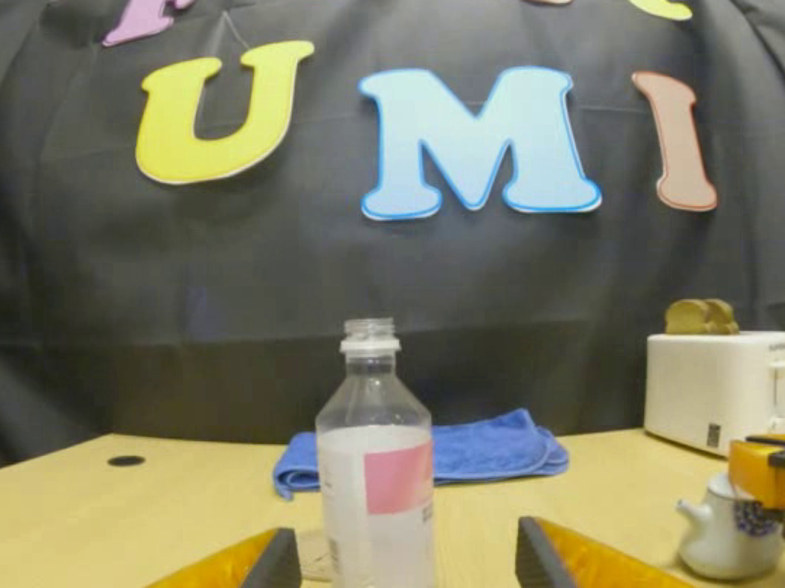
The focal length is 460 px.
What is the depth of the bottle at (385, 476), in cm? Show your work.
Physical span: about 5.7 cm
Edges: (319, 479), (432, 474)
Apparent span = sqrt((432 - 319)^2 + (479 - 474)^2) = 113 px
Depth = focal length * physical span / apparent span = 460 * 5.7 / 113 = 23.2 cm
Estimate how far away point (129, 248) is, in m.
0.678
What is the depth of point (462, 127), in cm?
63.8
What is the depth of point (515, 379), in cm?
64.6
